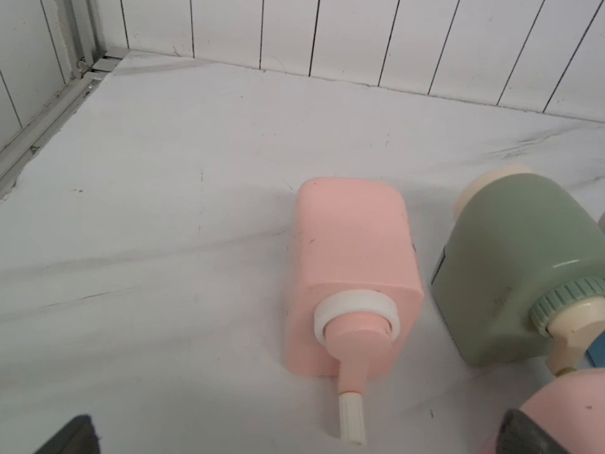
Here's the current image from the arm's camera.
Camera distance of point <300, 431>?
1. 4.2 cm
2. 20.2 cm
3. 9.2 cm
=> 2.
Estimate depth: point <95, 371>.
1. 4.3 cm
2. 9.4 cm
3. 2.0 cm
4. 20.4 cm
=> 4.
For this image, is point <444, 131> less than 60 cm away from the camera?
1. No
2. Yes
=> 2.
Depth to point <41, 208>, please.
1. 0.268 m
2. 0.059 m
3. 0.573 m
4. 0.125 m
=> 1.
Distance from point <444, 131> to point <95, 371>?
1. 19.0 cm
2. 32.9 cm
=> 2.
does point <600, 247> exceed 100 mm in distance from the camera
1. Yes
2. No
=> 1.
